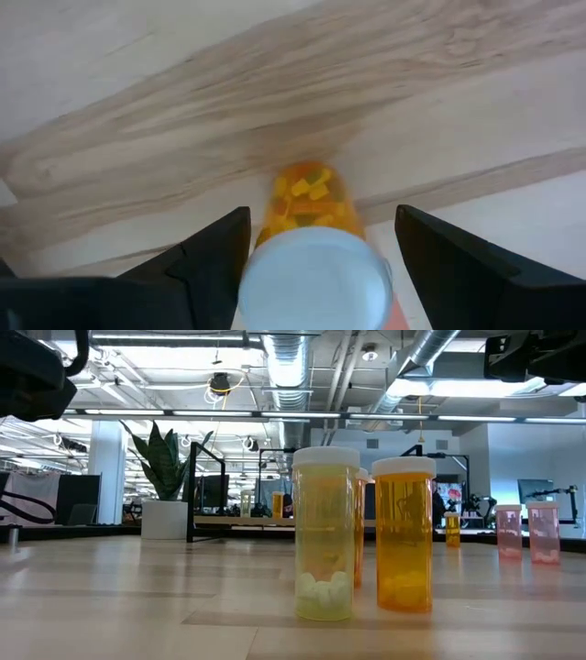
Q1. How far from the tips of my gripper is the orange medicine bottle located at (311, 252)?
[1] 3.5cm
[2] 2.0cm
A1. 1

